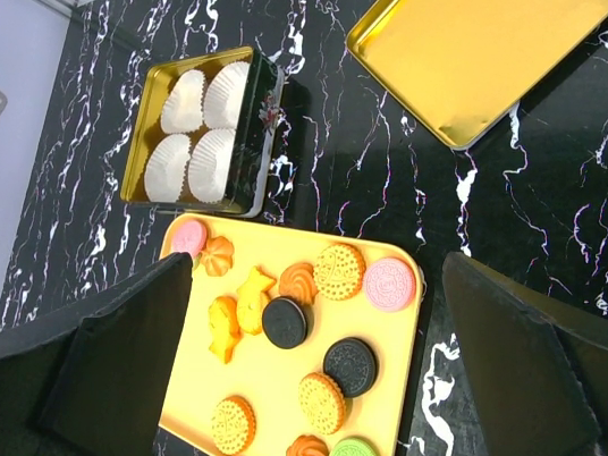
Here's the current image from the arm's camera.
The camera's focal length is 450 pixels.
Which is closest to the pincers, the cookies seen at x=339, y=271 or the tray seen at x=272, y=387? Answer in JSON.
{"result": "cookies"}
